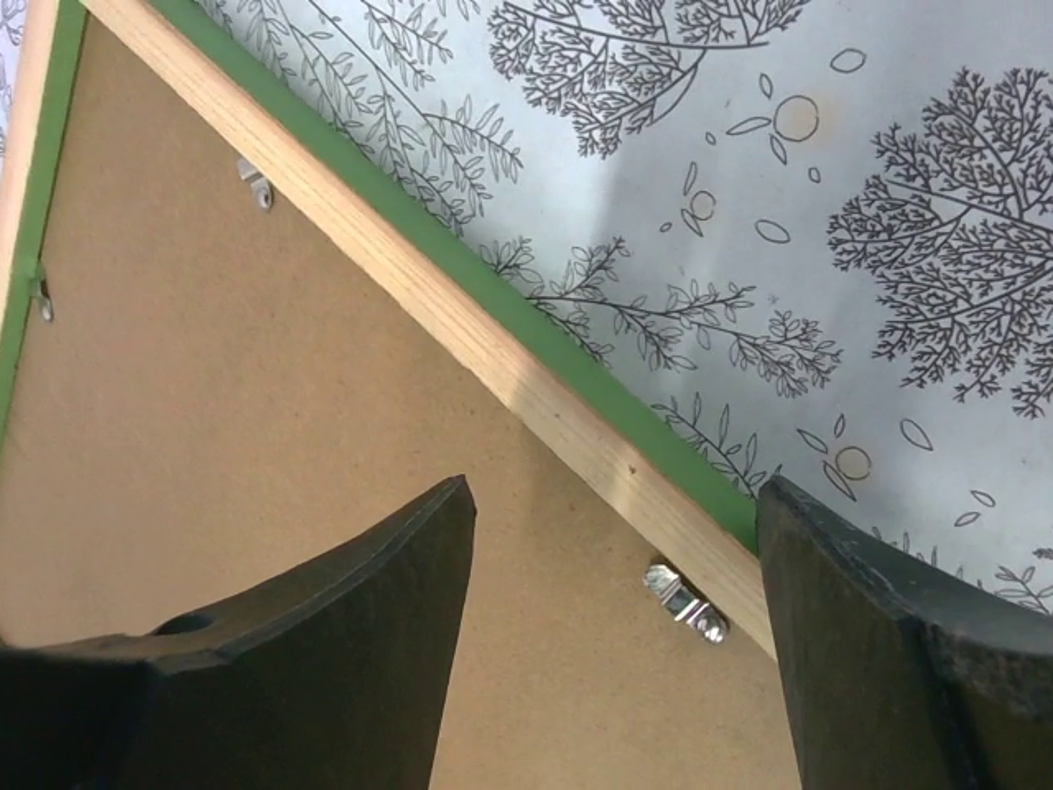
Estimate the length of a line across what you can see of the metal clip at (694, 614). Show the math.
Actual size ~ 2.5 cm
Endpoints: (647, 568), (723, 641)
Size in pixels = sqrt((723 - 647)**2 + (641 - 568)**2) = 105 px
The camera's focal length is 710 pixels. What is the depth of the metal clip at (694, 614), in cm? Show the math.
Depth = focal length * actual size / size in pixels = 710 * 2.5 / 105 = 16.9 cm
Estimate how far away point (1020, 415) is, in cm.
13.6
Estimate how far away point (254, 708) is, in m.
0.06
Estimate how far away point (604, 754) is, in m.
0.20
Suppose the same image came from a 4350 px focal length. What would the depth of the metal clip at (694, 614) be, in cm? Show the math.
Depth = focal length * actual size / size in pixels = 4350 * 2.5 / 105 = 103.6 cm
